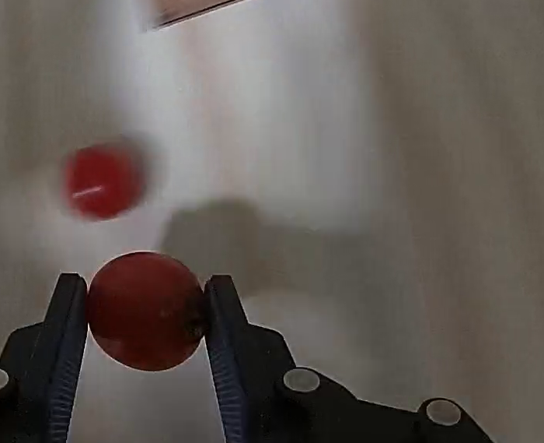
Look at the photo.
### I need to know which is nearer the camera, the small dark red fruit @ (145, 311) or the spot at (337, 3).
That's the small dark red fruit @ (145, 311).

